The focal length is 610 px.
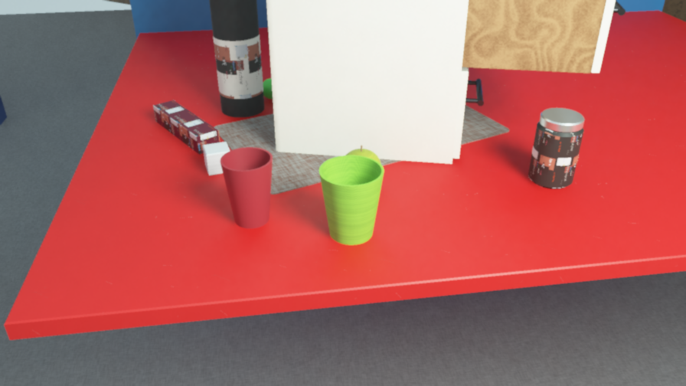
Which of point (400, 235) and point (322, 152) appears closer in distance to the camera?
point (400, 235)

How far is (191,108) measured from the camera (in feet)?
4.147

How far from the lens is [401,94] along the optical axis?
3.282 feet

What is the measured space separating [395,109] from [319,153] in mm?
159

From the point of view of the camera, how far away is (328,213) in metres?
0.840

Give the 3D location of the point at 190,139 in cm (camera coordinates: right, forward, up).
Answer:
(-27.3, 109.4, 9.5)

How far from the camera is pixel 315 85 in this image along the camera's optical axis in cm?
101.5

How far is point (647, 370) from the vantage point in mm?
1751

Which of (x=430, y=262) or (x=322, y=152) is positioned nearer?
(x=430, y=262)

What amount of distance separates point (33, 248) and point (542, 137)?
6.506ft

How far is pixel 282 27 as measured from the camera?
974 mm

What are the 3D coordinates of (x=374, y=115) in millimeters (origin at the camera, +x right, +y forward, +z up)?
(53, 1026, 130)

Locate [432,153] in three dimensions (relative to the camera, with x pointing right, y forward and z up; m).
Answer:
(0.154, 1.046, 0.067)

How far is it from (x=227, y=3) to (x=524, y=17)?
0.522 m

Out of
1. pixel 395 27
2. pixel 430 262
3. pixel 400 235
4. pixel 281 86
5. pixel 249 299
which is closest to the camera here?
pixel 249 299

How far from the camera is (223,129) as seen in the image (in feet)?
3.849

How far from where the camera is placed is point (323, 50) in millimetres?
982

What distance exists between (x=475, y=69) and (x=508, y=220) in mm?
658

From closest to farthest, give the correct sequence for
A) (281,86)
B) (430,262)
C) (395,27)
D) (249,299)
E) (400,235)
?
(249,299) → (430,262) → (400,235) → (395,27) → (281,86)

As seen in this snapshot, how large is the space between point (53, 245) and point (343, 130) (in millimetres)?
484

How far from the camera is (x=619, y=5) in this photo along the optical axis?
37.95 inches

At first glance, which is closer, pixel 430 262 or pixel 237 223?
pixel 430 262

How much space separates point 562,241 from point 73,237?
0.688m
